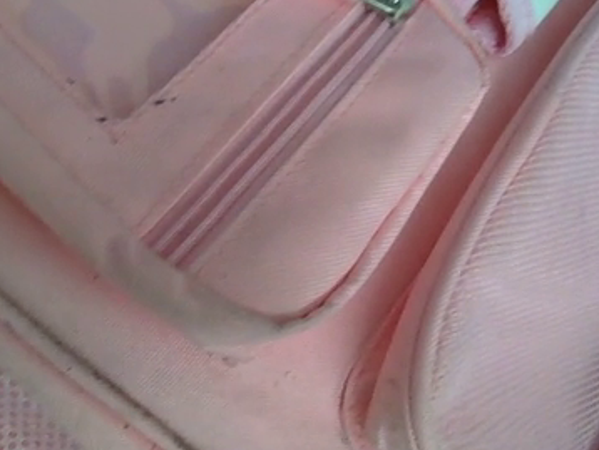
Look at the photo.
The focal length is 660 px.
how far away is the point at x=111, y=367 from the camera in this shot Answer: About 139 millimeters
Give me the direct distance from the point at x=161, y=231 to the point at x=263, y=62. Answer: About 49 millimeters
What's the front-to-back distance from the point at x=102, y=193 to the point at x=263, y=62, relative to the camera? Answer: About 23 millimeters
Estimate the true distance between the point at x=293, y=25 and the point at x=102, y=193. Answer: About 64 millimeters
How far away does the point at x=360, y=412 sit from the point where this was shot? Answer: About 166 millimeters
